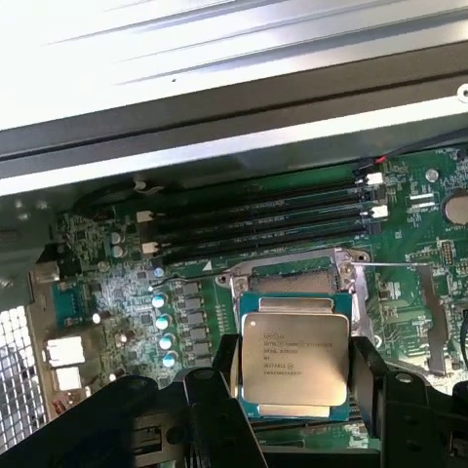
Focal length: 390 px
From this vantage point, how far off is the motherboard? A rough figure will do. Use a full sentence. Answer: Relative to the camera, the motherboard sits at a depth of 25 cm.
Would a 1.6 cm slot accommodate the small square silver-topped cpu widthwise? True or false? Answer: False.
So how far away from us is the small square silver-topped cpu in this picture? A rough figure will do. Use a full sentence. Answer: The small square silver-topped cpu has a depth from the camera of 14 cm.
